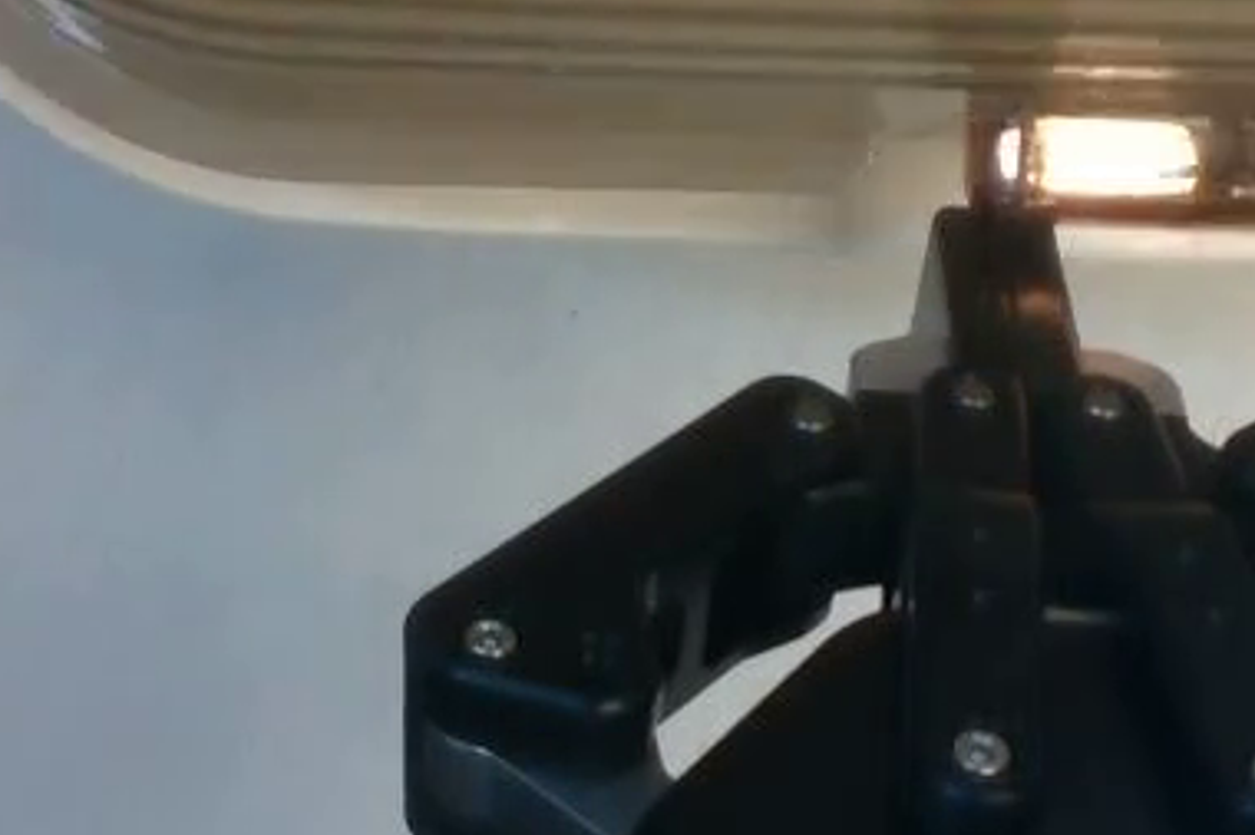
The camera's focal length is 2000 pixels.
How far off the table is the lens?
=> 17.1 inches.
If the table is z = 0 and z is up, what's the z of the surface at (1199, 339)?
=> 0.0 inches.
